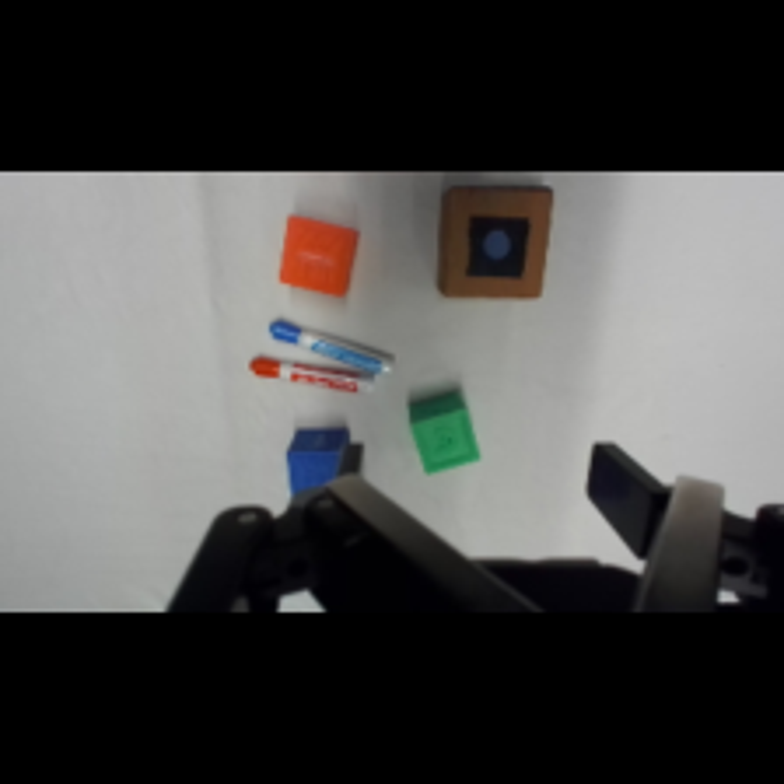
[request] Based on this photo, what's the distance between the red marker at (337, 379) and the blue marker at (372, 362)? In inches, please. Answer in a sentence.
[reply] distance from the red marker at (337, 379) to the blue marker at (372, 362) is roughly 1.6 in
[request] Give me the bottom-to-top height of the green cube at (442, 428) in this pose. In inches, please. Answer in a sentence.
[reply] In this pose, the height of the green cube at (442, 428) is 1.8 in.
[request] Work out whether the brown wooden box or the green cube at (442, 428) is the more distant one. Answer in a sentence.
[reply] Between the brown wooden box and the green cube at (442, 428), the object deeper in the scene is the green cube.
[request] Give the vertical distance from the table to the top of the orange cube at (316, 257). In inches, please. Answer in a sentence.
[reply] Measured up from the table, the highest point of the orange cube at (316, 257) is at 2.0 in.
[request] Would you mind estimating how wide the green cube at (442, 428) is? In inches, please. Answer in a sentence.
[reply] The physical width of the green cube at (442, 428) comes out to 2.0 in.
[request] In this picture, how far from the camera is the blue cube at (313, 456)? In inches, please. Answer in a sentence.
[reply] In this image, the depth of the blue cube at (313, 456) is roughly 16.3 in.
